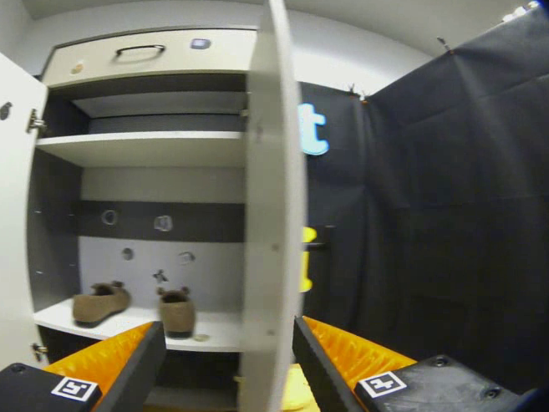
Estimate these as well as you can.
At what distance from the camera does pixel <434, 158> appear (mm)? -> About 847 millimetres
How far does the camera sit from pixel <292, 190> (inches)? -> About 8.7 inches
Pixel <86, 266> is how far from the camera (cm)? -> About 63.1 centimetres
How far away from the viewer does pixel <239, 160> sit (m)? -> About 0.688 metres
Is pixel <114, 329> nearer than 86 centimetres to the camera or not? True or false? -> True
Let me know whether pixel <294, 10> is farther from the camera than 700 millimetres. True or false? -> True
